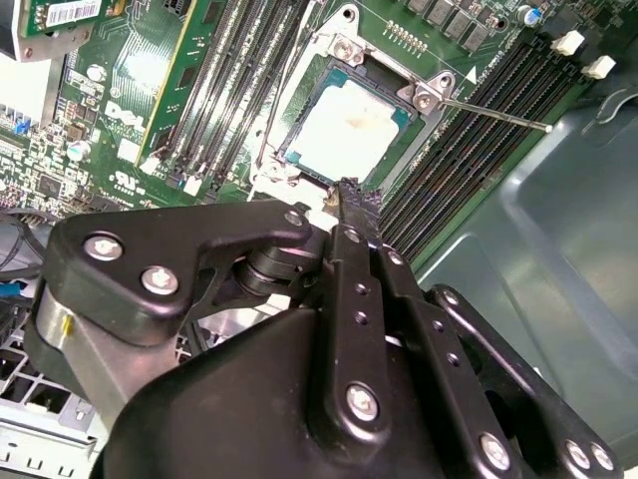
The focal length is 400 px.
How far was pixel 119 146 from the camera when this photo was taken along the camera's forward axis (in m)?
0.21

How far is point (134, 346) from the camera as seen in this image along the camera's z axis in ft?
0.23

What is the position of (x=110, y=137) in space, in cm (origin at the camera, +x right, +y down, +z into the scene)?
(-11.1, -5.3, 21.0)

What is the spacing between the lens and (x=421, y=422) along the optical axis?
73 mm

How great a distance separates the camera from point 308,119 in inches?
7.65

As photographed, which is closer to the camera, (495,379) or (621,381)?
(495,379)

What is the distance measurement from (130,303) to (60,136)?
0.630 ft

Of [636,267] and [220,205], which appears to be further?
[636,267]

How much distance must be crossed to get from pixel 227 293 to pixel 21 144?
18.6 cm

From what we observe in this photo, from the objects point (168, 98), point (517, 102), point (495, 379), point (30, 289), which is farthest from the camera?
point (30, 289)

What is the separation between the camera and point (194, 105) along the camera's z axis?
0.641 feet

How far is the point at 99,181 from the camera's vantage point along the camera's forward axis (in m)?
0.23

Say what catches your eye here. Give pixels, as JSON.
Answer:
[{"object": "thin locking lever", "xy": [494, 114]}]

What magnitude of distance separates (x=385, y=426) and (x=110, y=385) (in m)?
0.04

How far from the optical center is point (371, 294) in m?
0.09

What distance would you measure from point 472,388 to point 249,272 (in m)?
0.06

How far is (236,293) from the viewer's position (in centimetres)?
10.7

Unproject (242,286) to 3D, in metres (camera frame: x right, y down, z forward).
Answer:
(-0.021, 0.014, 0.109)
